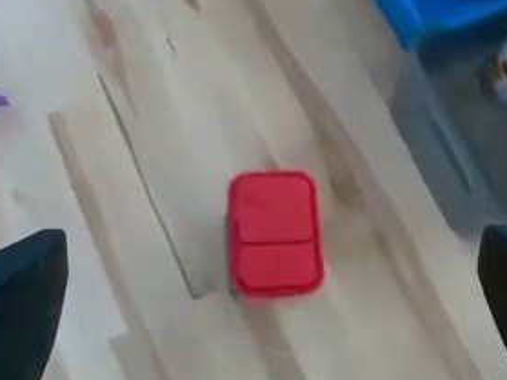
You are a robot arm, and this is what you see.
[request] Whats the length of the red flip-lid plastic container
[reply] ~0.065 m
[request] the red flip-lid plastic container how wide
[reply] ~0.046 m
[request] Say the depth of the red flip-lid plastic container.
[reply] ~0.309 m
